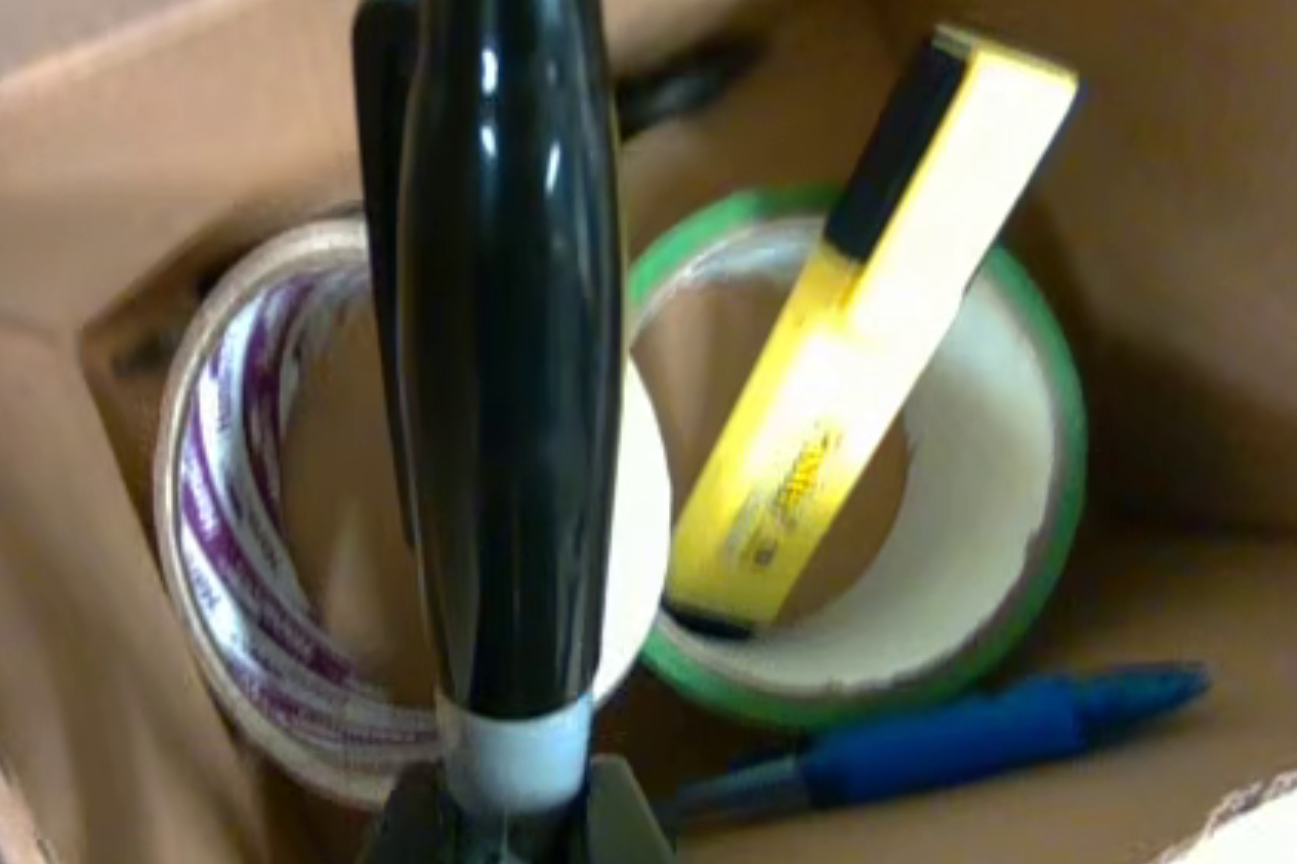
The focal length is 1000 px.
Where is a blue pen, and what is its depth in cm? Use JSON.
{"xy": [991, 736], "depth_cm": 14.4}
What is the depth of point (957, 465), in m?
0.192
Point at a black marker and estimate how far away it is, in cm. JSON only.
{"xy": [505, 367], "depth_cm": 5.4}
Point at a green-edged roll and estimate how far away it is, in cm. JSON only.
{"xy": [1031, 490], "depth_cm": 17.1}
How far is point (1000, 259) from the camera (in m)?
0.163
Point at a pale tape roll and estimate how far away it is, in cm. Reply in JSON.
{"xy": [238, 628], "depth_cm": 17.6}
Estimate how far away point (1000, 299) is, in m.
0.166
